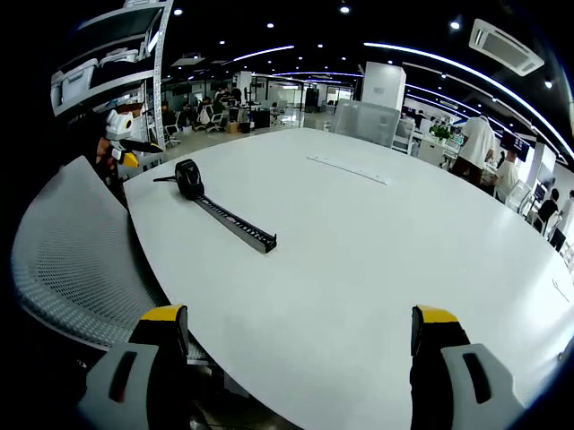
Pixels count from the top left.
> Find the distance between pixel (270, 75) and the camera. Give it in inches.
201 in
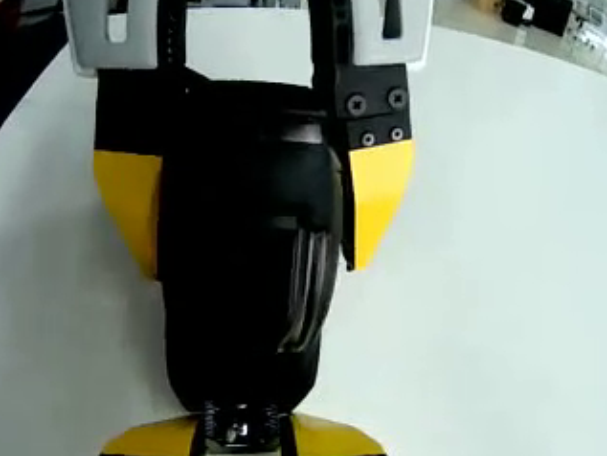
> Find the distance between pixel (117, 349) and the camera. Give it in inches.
5 in
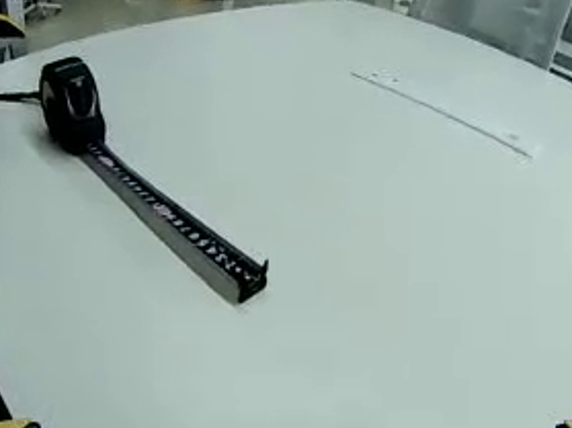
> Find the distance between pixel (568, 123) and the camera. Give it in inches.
25 in
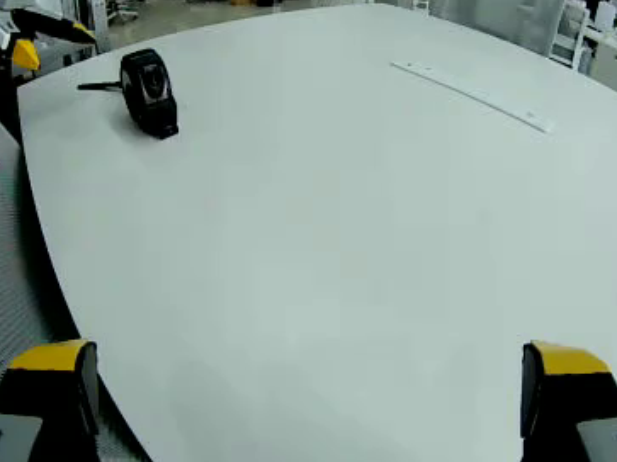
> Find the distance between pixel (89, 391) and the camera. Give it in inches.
3 in
